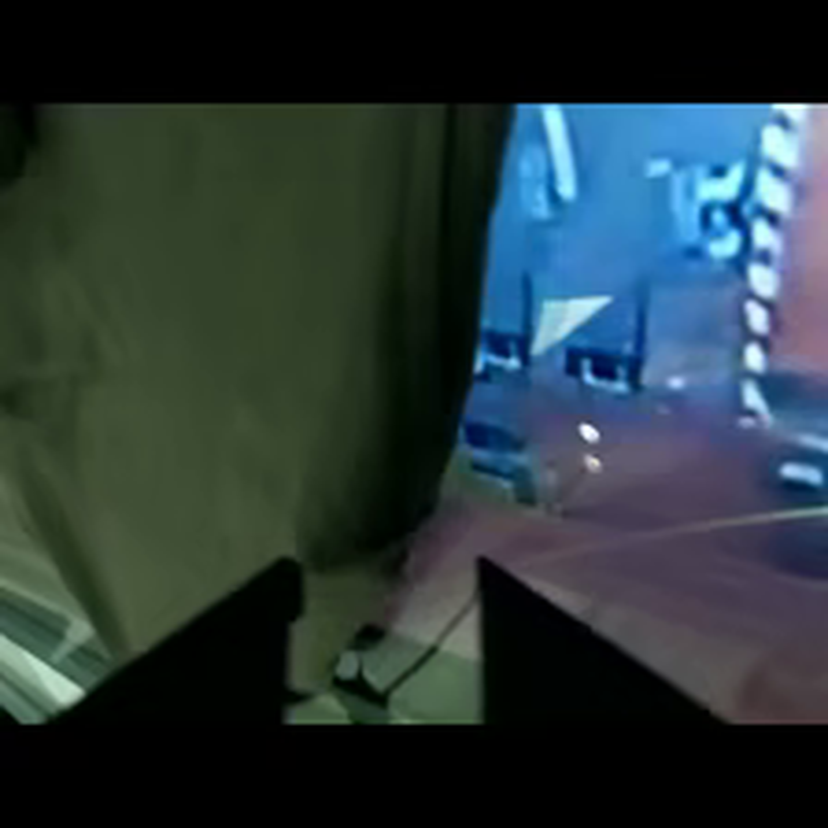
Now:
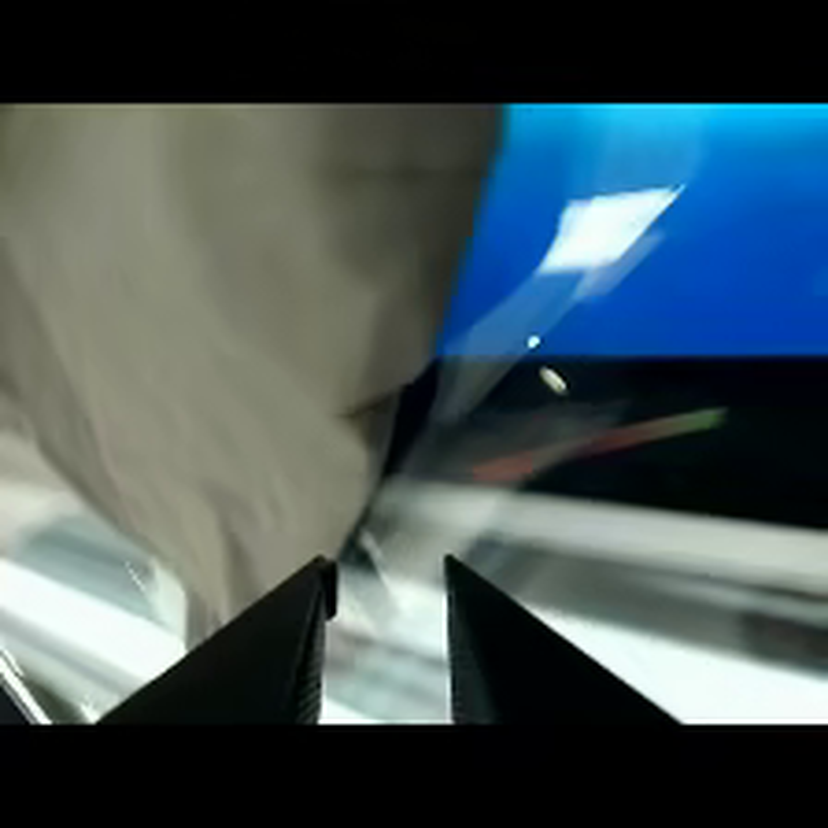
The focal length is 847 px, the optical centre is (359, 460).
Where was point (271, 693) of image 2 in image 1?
on the gripper
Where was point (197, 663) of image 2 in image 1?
on the gripper
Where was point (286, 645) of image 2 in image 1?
on the gripper
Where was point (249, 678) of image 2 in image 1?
on the gripper
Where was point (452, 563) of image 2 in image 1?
on the gripper
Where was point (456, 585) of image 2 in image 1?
on the gripper
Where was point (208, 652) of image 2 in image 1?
on the gripper
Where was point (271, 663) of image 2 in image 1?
on the gripper
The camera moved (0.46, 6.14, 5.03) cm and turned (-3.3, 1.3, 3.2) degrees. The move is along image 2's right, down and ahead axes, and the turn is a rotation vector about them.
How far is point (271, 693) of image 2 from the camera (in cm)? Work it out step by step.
Match in image 1: it moves with the camera, so can't triangulate
Depth by eye: about 11.3 cm
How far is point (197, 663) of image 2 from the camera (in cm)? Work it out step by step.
Match in image 1: it moves with the camera, so can't triangulate
Depth by eye: about 11.7 cm
